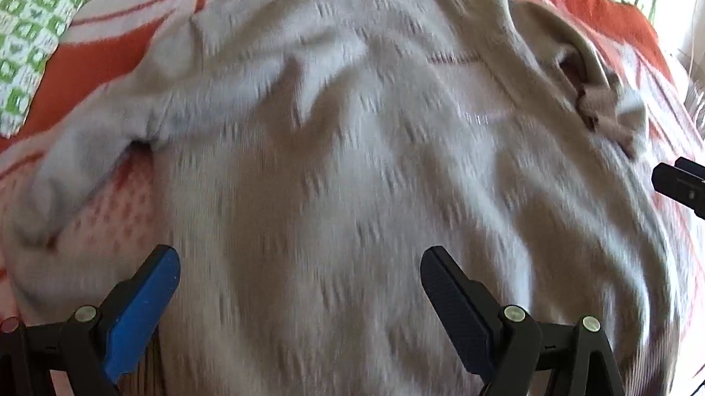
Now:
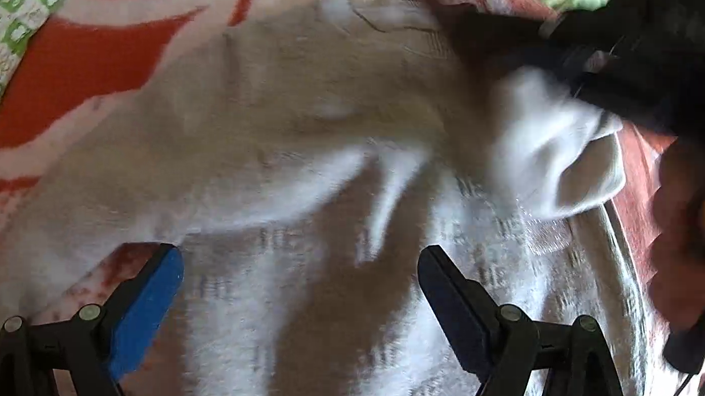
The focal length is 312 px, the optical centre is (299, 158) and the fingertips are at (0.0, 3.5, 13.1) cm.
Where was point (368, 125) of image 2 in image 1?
[296, 51]
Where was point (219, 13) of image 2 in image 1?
[185, 8]
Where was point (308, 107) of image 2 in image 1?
[251, 49]
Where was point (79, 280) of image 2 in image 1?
[96, 187]
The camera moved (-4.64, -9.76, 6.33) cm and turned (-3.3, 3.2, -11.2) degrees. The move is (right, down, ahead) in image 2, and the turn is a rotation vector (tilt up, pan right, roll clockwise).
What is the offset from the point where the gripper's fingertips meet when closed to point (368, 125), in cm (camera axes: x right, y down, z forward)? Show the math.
Match in image 1: (296, 51)
Lens distortion: too large to triangulate
Estimated depth ~ 19.7 cm
Right of the camera = (x - centre x) * depth / focal length = (368 - 299) * 19.7 / 312 = 4.4 cm
Down from the camera = (y - centre y) * depth / focal length = (125 - 158) * 19.7 / 312 = -2.1 cm
From the fingertips = (right, down, depth) - fingertips = (4.4, -2.1, 19.7) - (0.0, 3.5, 13.1) = (4.4, -5.6, 6.6) cm
Would the fingertips close on that exact spot? no
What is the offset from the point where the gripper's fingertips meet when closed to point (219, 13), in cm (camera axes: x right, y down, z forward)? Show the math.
Match in image 1: (185, 8)
Lens distortion: too large to triangulate
Estimated depth ~ 26.4 cm
Right of the camera ~ -7.6 cm
Down from the camera ~ -13.6 cm
From the fingertips = (right, down, depth) - fingertips = (-7.6, -13.6, 26.4) - (0.0, 3.5, 13.1) = (-7.6, -17.1, 13.3) cm
Would the fingertips close on that exact spot? no
